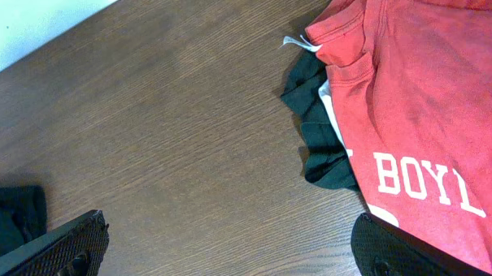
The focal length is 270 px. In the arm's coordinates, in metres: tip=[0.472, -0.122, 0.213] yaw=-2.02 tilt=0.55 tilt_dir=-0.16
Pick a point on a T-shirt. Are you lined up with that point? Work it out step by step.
T-shirt: pixel (404, 52)
Going straight down, the gripper lands at: (263, 177)
Gap right in the picture ≈ 0.147 m
Gap up in the picture ≈ 0.133 m
Picture right, in the arm's axes = (cos(yaw), sin(yaw)) = (cos(-2.02), sin(-2.02)) = (-0.434, -0.901)
Picture up, in the arm's axes = (-sin(yaw), cos(yaw)) = (0.901, -0.434)
Move = gap right · picture right + gap up · picture up = 0.147 · (-0.434, -0.901) + 0.133 · (0.901, -0.434) = (0.056, -0.190) m
New position = tip + move = (0.472, -0.122) + (0.056, -0.190) = (0.528, -0.312) m
Distance to move = √(0.056² + (-0.190)²) = 0.198 m
Lined up (within 0.02 m)? 0.198 ≥ 0.02, so no
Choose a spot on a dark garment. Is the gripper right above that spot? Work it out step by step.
Dark garment: pixel (328, 171)
Going straight down, the gripper lands at: (263, 177)
Gap right in the picture ≈ 0.071 m
Gap up in the picture ≈ 0.009 m
Picture right, in the arm's axes = (cos(yaw), sin(yaw)) = (cos(-2.02), sin(-2.02)) = (-0.434, -0.901)
Picture up, in the arm's axes = (-sin(yaw), cos(yaw)) = (0.901, -0.434)
Move = gap right · picture right + gap up · picture up = 0.071 · (-0.434, -0.901) + 0.009 · (0.901, -0.434) = (-0.023, -0.068) m
New position = tip + move = (0.472, -0.122) + (-0.023, -0.068) = (0.449, -0.190) m
Distance to move = √((-0.023)² + (-0.068)²) = 0.072 m
Lined up (within 0.02 m)? 0.072 ≥ 0.02, so no
